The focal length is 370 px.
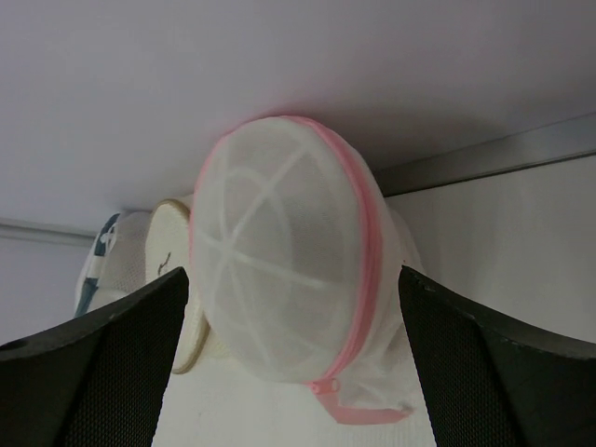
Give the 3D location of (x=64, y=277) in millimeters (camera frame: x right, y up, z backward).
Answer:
(-421, -97, -655)

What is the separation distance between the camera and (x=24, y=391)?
0.060 meters

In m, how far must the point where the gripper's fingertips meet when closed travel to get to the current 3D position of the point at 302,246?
0.026

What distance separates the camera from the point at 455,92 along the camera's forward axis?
0.167 m

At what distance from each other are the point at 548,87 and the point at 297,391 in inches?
10.41

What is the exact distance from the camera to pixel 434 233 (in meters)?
0.230

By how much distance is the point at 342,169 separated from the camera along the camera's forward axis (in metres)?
0.169

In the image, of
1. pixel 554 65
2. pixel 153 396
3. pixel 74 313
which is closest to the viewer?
pixel 153 396

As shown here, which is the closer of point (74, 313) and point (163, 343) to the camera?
point (163, 343)

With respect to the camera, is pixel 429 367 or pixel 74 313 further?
pixel 74 313

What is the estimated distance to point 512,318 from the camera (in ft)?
0.307

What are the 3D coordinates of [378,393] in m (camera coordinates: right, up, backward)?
(0.048, -0.100, -0.213)

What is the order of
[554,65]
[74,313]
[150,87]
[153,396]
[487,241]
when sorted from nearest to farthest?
[153,396] < [554,65] < [150,87] < [487,241] < [74,313]

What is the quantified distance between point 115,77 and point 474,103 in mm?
173

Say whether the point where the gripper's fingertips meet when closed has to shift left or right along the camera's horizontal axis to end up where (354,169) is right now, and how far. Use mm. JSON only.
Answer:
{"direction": "right", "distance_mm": 29}

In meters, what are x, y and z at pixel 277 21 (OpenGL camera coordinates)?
(-0.007, 0.073, -0.131)

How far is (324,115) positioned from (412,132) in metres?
0.053

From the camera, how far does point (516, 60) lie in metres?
0.143

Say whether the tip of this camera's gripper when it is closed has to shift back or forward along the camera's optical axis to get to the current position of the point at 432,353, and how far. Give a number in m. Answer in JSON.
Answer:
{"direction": "back", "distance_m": 0.035}

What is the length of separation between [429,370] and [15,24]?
0.198m

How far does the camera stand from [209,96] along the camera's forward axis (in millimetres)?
185

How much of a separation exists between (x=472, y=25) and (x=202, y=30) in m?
0.098

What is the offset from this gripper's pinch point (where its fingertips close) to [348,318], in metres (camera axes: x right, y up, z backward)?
(0.026, -0.022, -0.015)

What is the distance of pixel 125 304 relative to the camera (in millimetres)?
104

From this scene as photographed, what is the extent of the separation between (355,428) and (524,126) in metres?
0.218

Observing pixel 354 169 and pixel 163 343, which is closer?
pixel 163 343

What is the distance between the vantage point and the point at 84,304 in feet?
1.316
